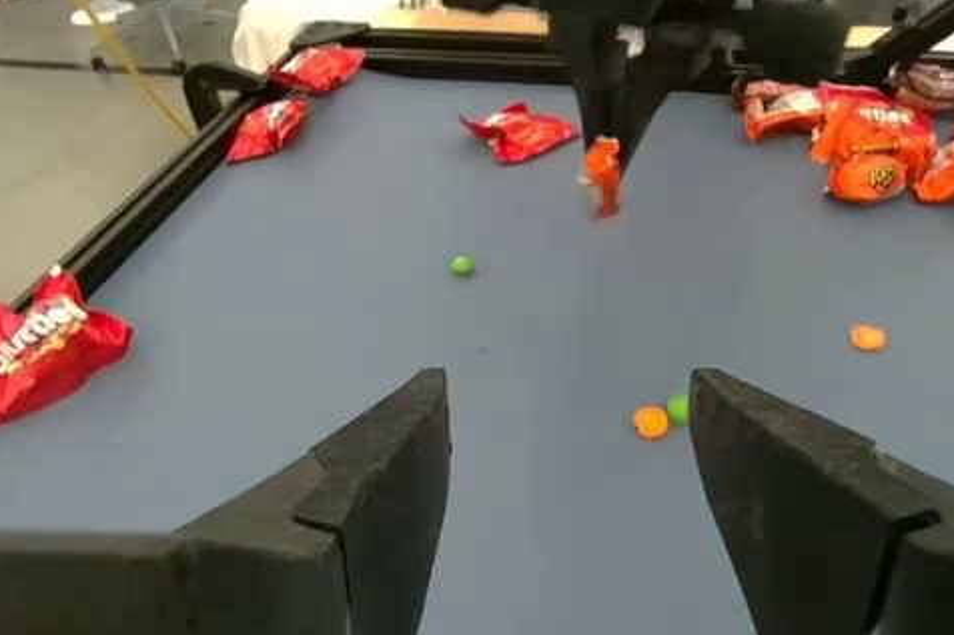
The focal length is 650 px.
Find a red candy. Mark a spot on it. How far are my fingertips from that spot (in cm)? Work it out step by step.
Where the fingertips would meet: at (572, 410), depth: about 11.0 cm
Red candy: at (37, 351), depth: about 32.5 cm
Ahead = object depth - fingertip depth = 32.5 - 11.0 = 21.5 cm
Right of the fingertips: about -25.1 cm
Down from the fingertips: about 0.9 cm
Distance = sqrt(ahead^2 + right^2 + down^2) = sqrt(21.5^2 + (-25.1)^2 + 0.9^2) = 33.1 cm
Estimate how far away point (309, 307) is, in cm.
38.1
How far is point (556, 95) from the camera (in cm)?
56.8
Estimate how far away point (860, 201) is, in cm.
43.4
